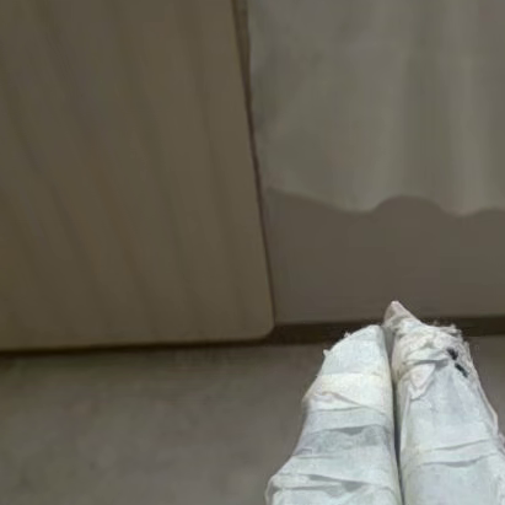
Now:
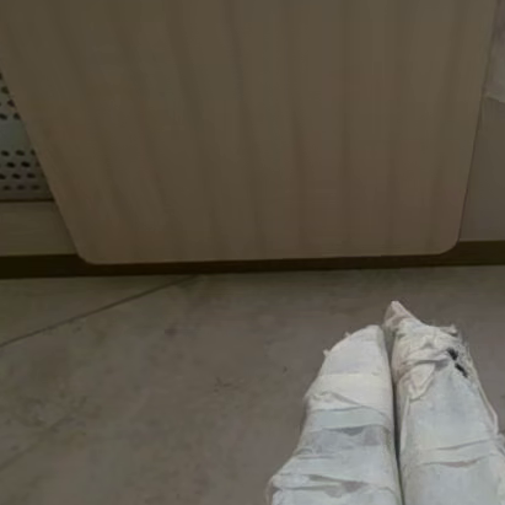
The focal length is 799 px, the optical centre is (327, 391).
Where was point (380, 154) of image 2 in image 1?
[165, 245]
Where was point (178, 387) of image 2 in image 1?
out of view
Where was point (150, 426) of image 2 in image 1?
out of view
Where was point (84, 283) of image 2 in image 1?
out of view
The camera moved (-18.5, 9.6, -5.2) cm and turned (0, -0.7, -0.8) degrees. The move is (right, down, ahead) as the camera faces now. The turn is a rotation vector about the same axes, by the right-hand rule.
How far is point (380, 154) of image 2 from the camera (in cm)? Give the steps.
Match in image 1: (165, 245)
Lens distortion: small
Without the rotation = (165, 245) rotated by (0, 0.7, 0.8) degrees = (177, 243)
Disparity in x = 177 - 380 = -203 px
Pixels from centre = 177 - 327 = -150 px
Depth = (focal length * move right - pixels from centre * move ahead) / disparity = (799 * (-18.5) - (-150) * (-5.2)) / (-203) = (-14781.5 - 780) / (-203) = -15561.5 / (-203) = 76.7 cm
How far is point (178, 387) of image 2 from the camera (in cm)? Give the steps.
Match in image 1: out of view, so can't triangulate
Depth ≈ 85.8 cm
